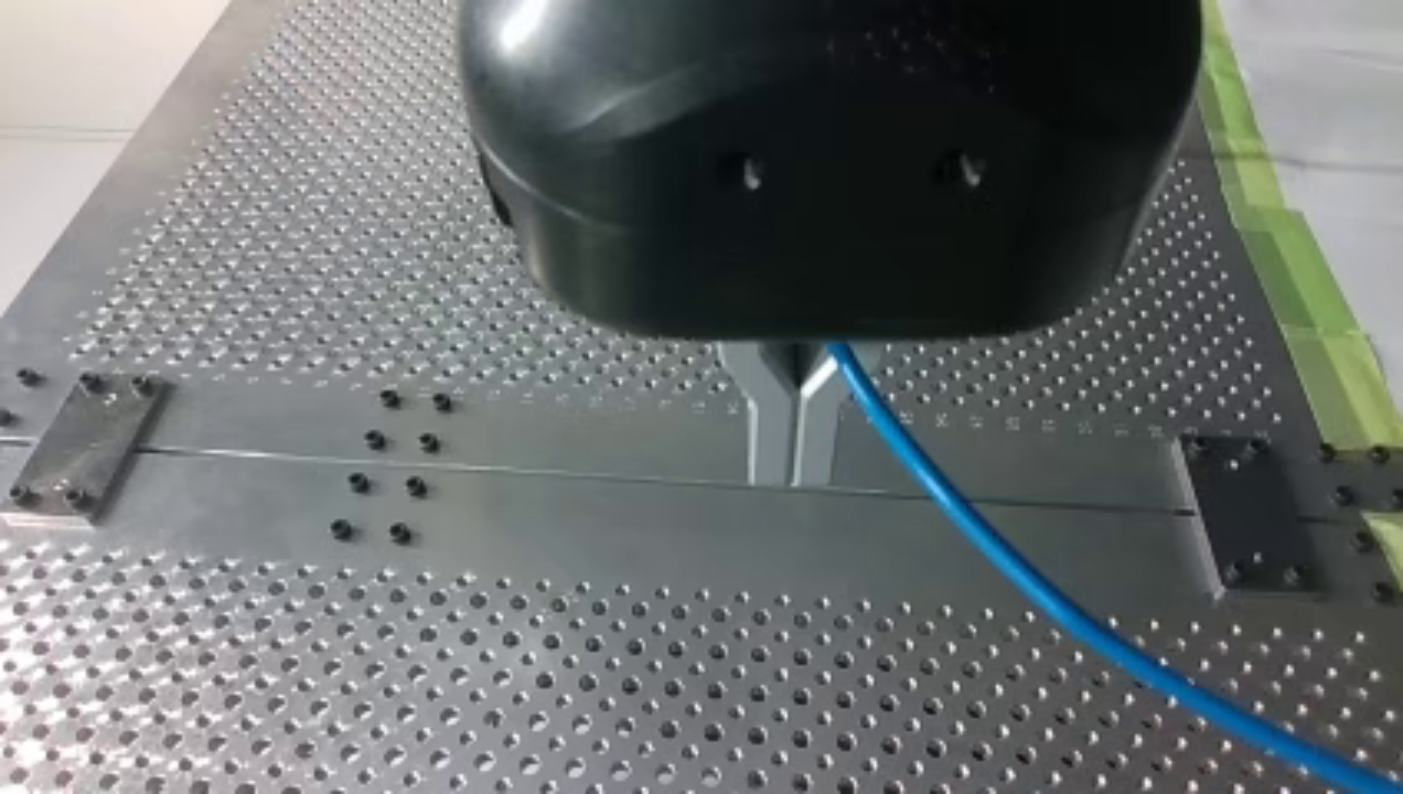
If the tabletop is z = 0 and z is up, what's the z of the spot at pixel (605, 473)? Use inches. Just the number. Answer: 0.0
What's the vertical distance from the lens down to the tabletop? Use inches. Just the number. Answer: 17.3
